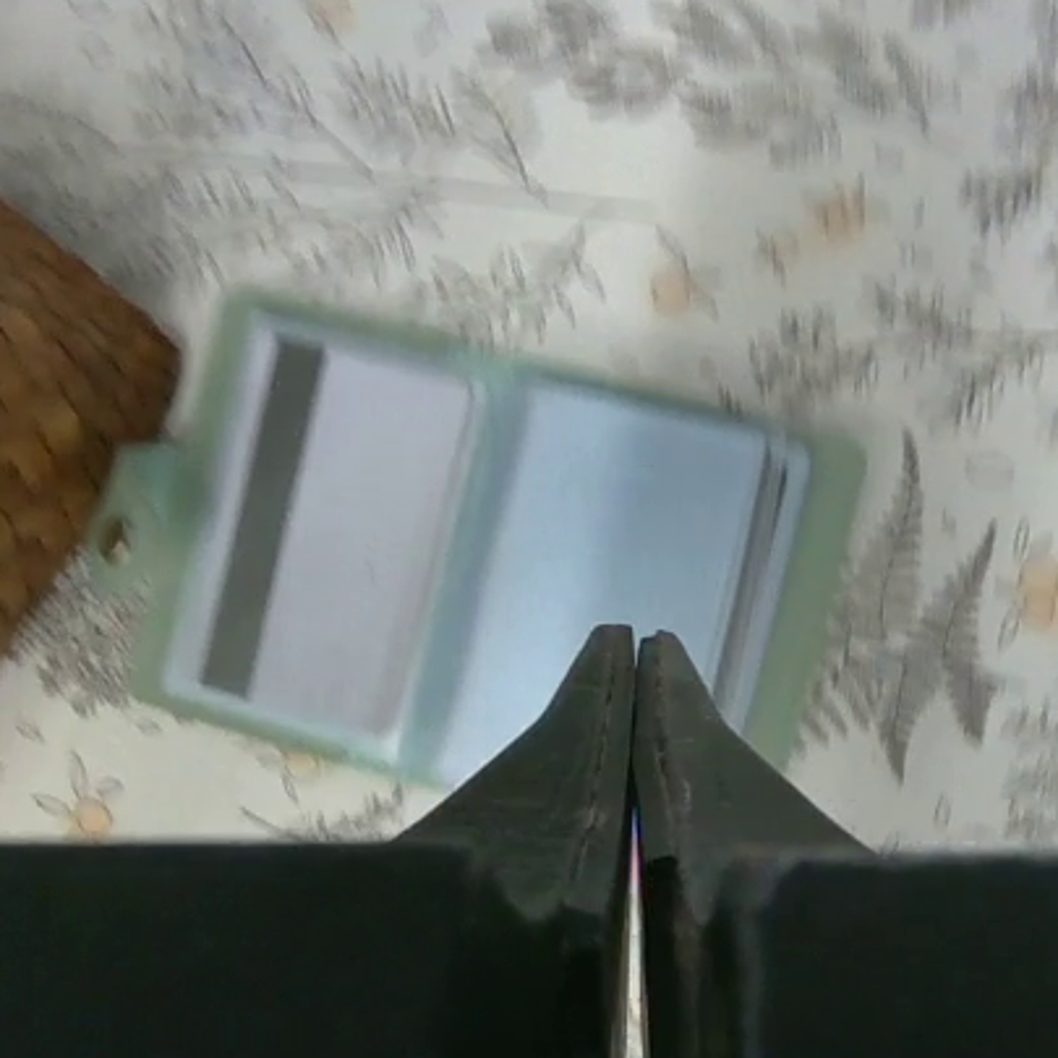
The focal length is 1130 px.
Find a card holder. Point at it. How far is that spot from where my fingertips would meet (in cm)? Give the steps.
Where the fingertips would meet: pixel (636, 659), depth ≈ 14.9 cm
Card holder: pixel (427, 505), depth ≈ 27.0 cm
Ahead = object depth - fingertip depth = 27.0 - 14.9 = 12.1 cm
Right of the fingertips ≈ -5.1 cm
Down from the fingertips ≈ -2.2 cm
Total distance = sqrt(ahead^2 + right^2 + down^2) = sqrt(12.1^2 + (-5.1)^2 + (-2.2)^2) = 13.3 cm
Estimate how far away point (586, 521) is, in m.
0.265
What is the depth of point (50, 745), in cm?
28.5
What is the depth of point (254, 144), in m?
0.273
